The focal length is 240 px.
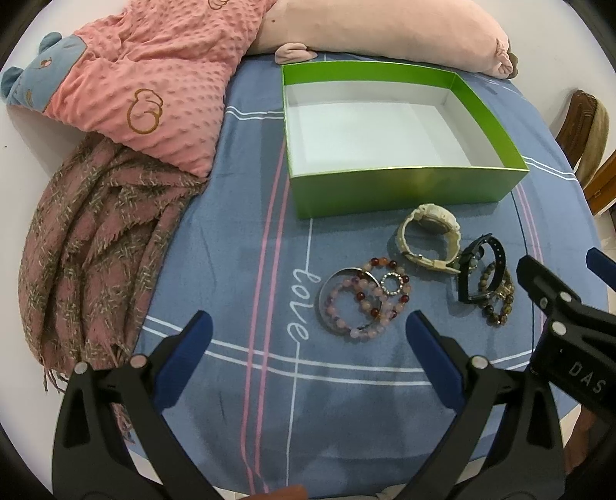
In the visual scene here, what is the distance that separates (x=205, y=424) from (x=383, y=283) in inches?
9.00

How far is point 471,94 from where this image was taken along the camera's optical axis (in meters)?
0.230

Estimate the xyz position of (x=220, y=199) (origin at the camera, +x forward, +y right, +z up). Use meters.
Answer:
(0.259, -0.102, 0.054)

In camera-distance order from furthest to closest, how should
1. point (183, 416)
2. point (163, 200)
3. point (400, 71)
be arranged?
point (400, 71)
point (163, 200)
point (183, 416)

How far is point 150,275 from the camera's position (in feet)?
0.704

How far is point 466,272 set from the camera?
0.616ft

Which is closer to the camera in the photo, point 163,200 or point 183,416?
point 183,416

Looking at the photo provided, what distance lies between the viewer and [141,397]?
4.8 cm

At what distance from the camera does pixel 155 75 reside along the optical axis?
192 millimetres

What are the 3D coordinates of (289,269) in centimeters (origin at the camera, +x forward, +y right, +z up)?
(22.5, -1.8, -2.3)

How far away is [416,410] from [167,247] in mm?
316

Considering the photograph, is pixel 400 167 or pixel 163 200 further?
pixel 163 200

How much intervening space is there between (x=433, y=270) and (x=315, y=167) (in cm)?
17.3

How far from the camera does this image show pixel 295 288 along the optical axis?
21.8cm

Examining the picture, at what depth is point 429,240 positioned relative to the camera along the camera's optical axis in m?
0.227

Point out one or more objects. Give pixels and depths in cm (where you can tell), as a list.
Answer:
- black band (481, 269)
- empty green box (404, 189): 20.4 cm
- brown bead bracelet (500, 294)
- fringed brownish scarf (92, 239)
- metal bangle (362, 300)
- cream watch (429, 239): 22.8 cm

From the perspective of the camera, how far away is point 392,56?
356 millimetres

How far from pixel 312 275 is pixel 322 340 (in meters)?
0.061
